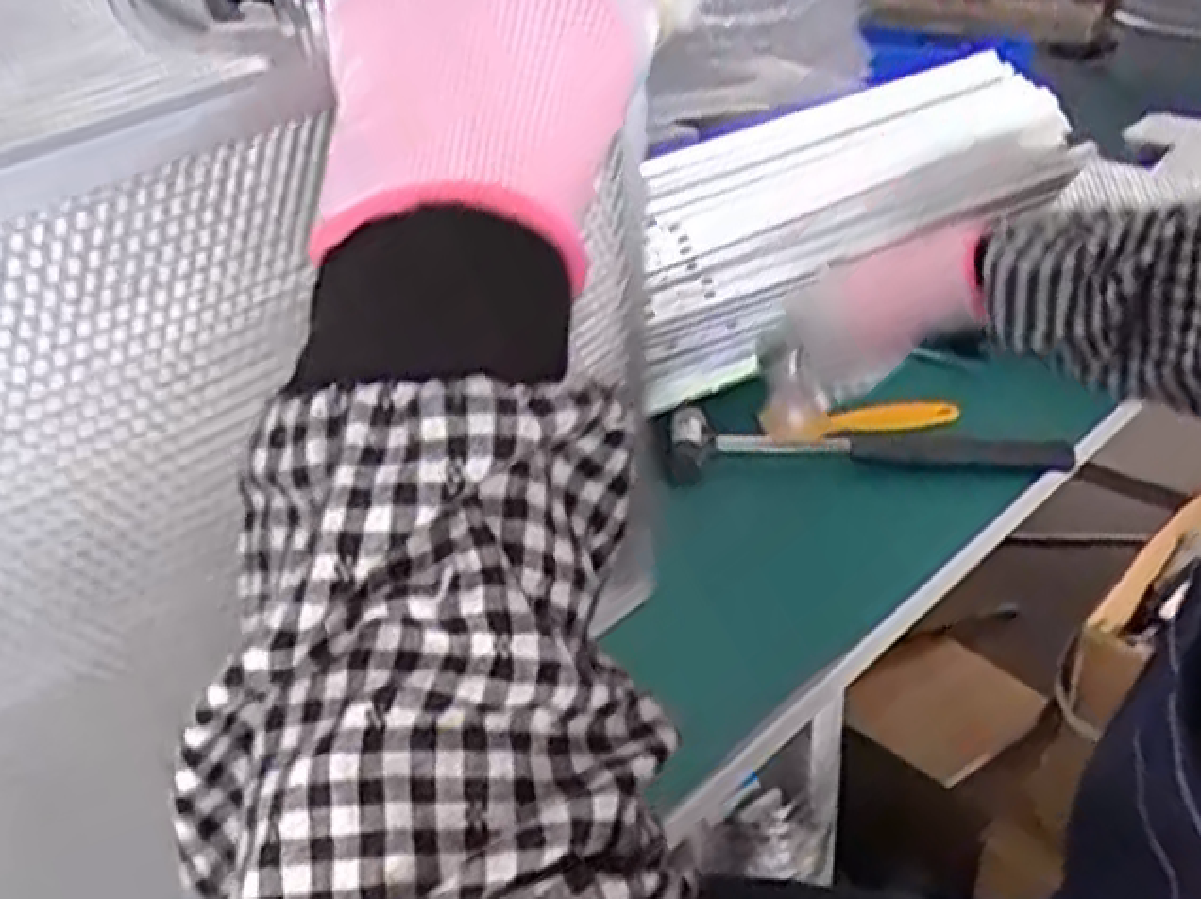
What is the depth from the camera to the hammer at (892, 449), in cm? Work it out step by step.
Edges: (663, 460), (1070, 444)
Physical size across the view: about 25.2 cm
Size in the image = sqrt((1070 - 663)^2 + (460 - 444)^2) = 407 px
Focal length: about 1230 px
Distance = focal length * physical size / size in the image = 1230 * 25.2 / 407 = 76.2 cm
